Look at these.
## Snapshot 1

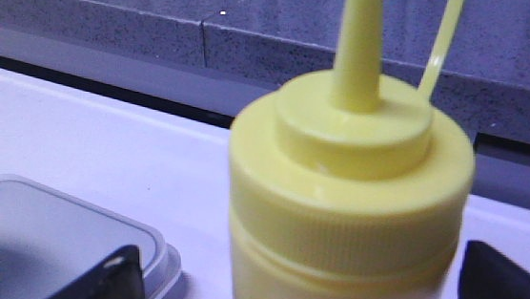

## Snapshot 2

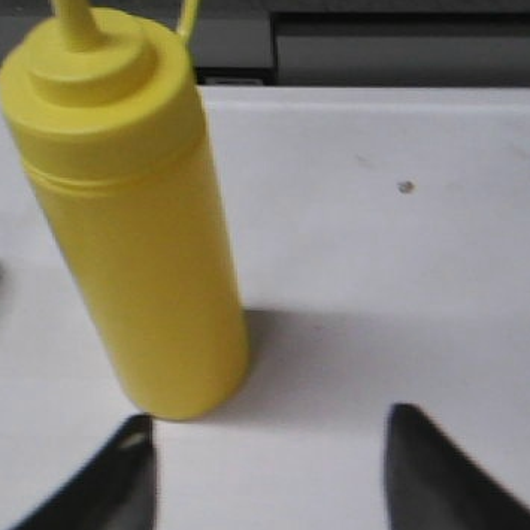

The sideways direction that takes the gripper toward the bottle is left.
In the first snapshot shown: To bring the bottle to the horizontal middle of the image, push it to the left.
